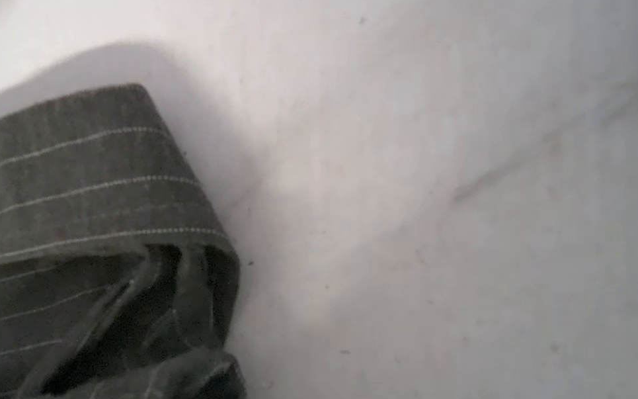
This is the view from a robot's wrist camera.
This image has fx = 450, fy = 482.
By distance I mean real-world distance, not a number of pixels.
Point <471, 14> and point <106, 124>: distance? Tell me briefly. Straight-line distance, point <471, 14> to point <106, 124>: 7.9 cm.
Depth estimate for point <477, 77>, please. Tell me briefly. Measured from the camera, point <477, 77> is 9.6 cm away.
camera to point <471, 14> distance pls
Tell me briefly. Looking through the camera, point <471, 14> is about 9.6 cm away.
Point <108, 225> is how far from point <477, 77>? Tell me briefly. The 3D distance between point <477, 77> and point <108, 225> comes to 8.2 cm.
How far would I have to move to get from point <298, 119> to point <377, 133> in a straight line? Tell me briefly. Point <298, 119> and point <377, 133> sit about 1.8 cm from each other.
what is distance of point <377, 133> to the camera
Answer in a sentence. Relative to the camera, point <377, 133> sits at a depth of 10.0 cm.
